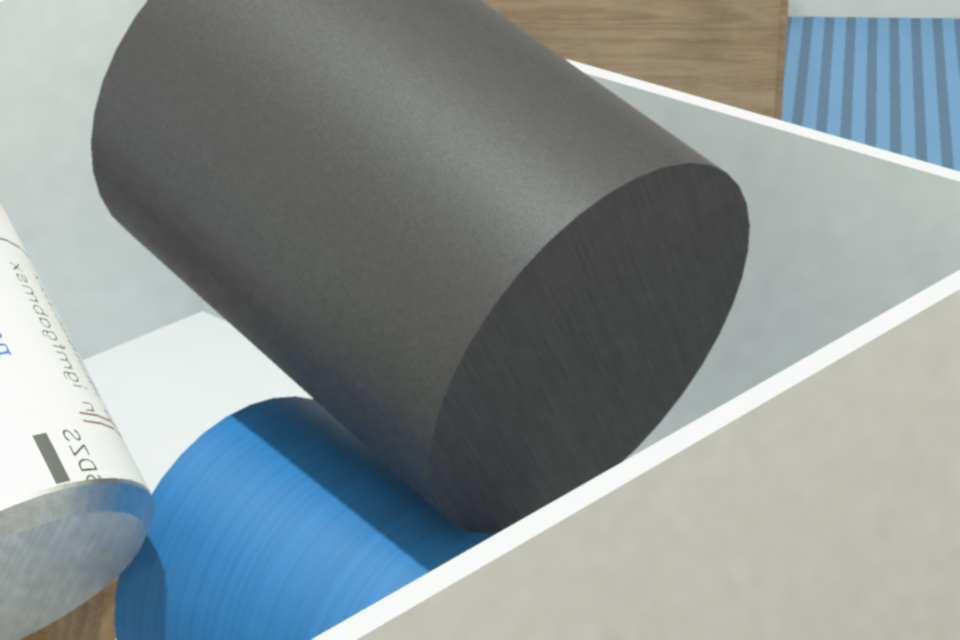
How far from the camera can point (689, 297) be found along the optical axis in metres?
0.42

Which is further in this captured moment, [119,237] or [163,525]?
[119,237]

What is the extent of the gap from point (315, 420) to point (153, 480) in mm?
136

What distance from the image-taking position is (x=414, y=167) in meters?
0.39

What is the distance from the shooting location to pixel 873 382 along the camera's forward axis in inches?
15.38

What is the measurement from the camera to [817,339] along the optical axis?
0.50m

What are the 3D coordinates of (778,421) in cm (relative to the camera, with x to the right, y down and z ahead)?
(5.3, 1.8, 36.9)

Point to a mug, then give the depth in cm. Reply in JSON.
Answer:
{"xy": [426, 231], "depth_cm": 38.4}

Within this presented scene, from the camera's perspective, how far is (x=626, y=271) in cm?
40.0

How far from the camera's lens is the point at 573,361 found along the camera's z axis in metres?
0.41

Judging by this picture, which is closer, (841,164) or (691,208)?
(691,208)

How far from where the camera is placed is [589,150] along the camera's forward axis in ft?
1.27

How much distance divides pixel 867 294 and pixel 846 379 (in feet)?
0.34

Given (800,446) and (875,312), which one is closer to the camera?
(800,446)

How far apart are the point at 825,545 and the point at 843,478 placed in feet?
0.04

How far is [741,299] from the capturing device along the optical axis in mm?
510

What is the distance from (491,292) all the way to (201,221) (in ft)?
0.24

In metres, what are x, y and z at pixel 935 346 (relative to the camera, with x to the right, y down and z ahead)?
(0.088, 0.005, 0.405)
